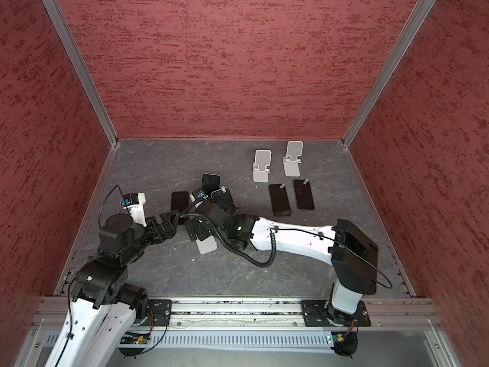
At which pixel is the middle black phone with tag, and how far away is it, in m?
(281, 203), 1.003 m
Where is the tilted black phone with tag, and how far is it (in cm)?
(222, 198), 86.9 cm
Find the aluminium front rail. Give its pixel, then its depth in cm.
(187, 313), 76.6 cm
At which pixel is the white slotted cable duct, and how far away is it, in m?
(157, 339), 0.714 m
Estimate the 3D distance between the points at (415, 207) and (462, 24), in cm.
56.2
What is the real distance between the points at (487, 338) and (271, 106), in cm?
96.0
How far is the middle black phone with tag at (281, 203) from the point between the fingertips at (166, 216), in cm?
49.6
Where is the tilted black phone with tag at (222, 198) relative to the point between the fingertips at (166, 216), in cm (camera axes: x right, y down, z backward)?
16.8, -3.4, -14.2
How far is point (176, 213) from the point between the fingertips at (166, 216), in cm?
5.2
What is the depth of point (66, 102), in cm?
89.1
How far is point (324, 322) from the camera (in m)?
0.74
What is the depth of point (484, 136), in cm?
62.2
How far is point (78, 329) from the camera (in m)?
0.45
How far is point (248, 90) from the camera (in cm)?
103.5
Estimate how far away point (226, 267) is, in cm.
84.8
